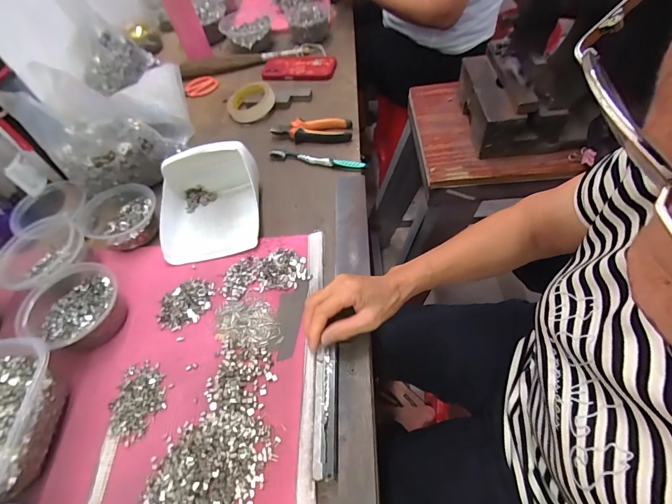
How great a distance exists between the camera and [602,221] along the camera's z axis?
1.031 ft

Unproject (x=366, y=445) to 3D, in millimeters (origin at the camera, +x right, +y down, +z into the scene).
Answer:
(33, 207, 376)

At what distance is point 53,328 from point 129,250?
14.5 centimetres

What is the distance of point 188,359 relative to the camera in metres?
0.437

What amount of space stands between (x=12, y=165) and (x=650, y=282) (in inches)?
30.55

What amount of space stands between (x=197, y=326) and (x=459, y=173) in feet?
1.614

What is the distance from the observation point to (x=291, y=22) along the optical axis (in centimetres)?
86.2

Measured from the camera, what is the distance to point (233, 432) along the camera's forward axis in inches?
14.89

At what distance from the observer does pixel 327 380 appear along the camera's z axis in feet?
1.270

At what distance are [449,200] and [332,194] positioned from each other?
236mm

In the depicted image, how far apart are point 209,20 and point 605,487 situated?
3.845ft

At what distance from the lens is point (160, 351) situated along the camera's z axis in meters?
0.447

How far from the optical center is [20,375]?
392 mm

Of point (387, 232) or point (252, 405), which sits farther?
point (387, 232)

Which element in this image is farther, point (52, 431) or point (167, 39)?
point (167, 39)

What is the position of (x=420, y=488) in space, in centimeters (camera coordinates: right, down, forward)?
(12.3, 34.6, 51.3)

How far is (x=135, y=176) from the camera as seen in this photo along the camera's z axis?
58.1 cm

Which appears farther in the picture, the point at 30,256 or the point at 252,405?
the point at 30,256

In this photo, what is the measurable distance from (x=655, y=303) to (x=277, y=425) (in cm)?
36.5

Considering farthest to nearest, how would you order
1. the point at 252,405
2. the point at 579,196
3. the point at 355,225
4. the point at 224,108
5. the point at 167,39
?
the point at 167,39, the point at 224,108, the point at 355,225, the point at 252,405, the point at 579,196

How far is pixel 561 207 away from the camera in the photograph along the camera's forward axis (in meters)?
0.416

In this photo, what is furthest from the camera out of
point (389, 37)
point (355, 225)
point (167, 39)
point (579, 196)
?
point (389, 37)

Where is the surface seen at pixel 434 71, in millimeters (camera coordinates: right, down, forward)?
(346, -633, 1233)
